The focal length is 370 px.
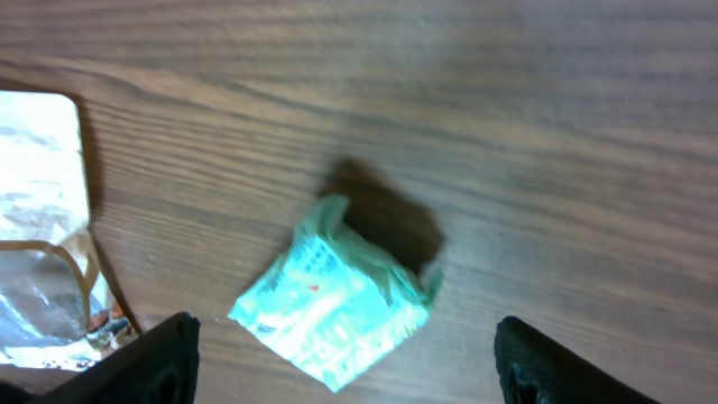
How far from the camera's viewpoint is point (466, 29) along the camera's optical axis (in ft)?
0.416

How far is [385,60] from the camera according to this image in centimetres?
13.9

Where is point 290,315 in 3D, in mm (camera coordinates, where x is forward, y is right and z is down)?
(173, -31, 55)

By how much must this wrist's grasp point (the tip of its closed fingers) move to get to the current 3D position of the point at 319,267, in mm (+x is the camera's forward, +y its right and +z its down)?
(60, -15, -6)

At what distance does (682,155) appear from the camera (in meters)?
0.127

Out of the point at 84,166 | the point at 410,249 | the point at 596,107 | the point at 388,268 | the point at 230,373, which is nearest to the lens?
the point at 596,107

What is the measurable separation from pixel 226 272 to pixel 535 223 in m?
0.171

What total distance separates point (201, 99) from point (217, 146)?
2.3cm

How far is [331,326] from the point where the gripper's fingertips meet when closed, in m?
0.077

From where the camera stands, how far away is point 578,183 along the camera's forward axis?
14.1 cm

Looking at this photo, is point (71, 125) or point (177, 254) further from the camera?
point (177, 254)

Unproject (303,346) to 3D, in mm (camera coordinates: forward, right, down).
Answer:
(180, -26, 72)

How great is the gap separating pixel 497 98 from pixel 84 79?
0.195 metres

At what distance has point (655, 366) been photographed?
0.169 meters

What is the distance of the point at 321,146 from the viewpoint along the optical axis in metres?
0.163

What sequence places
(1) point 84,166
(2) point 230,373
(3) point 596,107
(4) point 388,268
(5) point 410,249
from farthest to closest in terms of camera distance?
(2) point 230,373, (1) point 84,166, (5) point 410,249, (4) point 388,268, (3) point 596,107

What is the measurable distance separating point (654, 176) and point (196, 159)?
199 millimetres

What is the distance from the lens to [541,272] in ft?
0.534

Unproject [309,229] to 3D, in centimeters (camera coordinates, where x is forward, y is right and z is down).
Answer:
(15.6, -2.0, 1.3)

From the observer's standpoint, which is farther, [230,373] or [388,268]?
[230,373]

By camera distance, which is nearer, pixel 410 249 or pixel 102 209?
pixel 410 249

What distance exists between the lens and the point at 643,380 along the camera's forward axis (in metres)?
0.175

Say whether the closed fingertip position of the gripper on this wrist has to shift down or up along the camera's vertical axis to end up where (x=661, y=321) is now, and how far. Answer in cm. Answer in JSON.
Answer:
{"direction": "down", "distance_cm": 1.9}

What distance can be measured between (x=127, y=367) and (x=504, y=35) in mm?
140

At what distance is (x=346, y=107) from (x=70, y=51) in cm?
14.1

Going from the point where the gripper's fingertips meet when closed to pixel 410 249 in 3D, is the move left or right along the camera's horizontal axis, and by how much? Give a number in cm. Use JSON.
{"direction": "right", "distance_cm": 2.6}

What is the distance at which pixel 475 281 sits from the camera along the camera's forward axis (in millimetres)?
175
